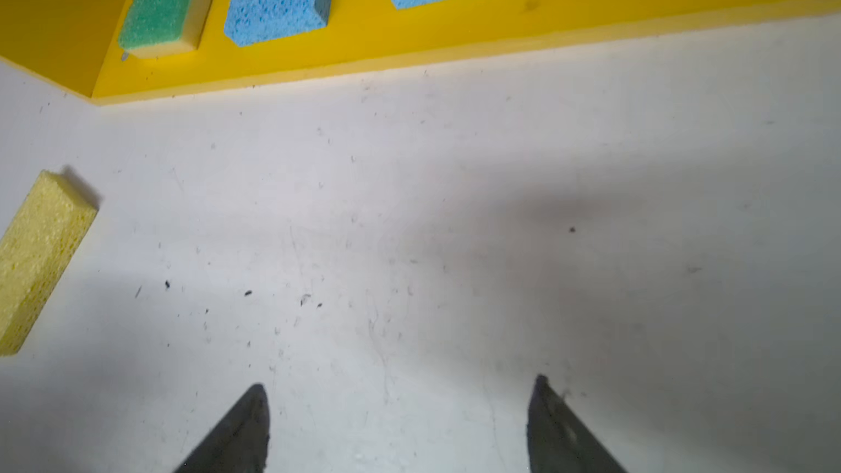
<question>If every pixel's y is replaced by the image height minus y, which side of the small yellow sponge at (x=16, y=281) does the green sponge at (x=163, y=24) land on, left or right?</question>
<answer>right</answer>
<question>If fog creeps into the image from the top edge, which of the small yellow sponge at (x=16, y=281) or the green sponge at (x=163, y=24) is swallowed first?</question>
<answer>the green sponge</answer>
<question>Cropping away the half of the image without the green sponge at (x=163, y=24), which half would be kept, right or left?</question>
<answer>left</answer>
